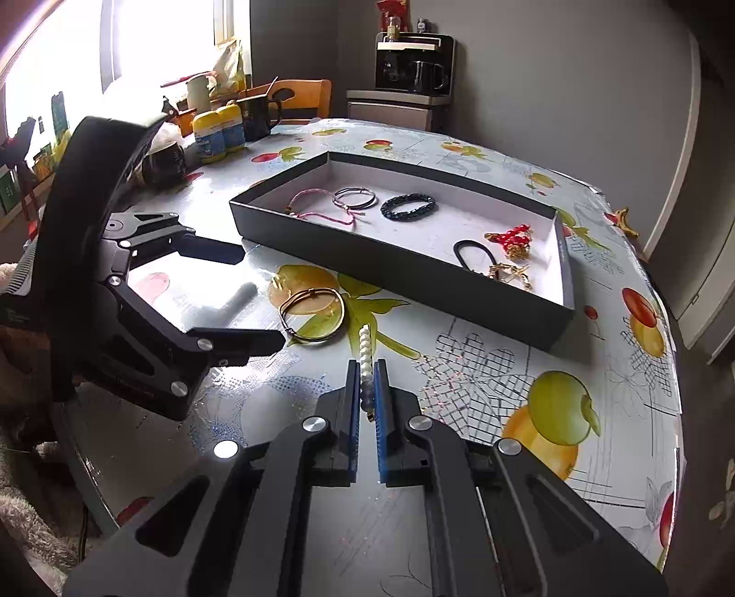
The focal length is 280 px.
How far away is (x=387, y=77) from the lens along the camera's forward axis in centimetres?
112.8

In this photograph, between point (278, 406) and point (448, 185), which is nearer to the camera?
point (278, 406)

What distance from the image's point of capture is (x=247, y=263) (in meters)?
0.231

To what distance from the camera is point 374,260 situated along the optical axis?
194mm

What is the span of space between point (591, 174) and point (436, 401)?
1.498m

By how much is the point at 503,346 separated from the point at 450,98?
1.416m

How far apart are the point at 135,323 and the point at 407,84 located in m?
1.497

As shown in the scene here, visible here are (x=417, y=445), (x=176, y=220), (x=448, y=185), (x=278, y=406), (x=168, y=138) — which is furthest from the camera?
(x=168, y=138)

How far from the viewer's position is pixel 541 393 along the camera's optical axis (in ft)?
0.475

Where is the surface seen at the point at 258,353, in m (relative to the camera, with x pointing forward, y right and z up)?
(0.140, -0.056, -0.027)

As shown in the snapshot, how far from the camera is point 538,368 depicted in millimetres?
158

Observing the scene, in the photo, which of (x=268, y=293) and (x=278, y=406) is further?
(x=268, y=293)

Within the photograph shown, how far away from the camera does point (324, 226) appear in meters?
0.195

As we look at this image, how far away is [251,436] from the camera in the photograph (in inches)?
5.09

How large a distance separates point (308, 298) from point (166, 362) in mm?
118

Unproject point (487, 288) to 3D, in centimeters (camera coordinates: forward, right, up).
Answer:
(16.1, 7.5, 0.8)

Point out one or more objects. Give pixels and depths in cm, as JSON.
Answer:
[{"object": "coffee machine", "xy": [414, 64], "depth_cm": 95.6}, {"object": "pearl hair clip", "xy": [365, 347], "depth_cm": 14.5}, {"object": "wooden chair", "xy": [303, 99], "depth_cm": 73.0}]

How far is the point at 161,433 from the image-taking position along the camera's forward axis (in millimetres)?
122
